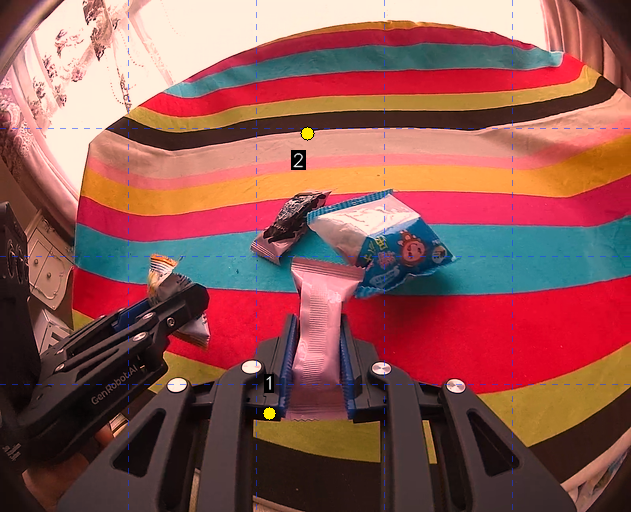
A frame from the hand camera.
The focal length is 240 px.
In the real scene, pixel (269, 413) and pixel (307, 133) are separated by 12.7 in, point to point.
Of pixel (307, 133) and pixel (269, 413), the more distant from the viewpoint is pixel (307, 133).
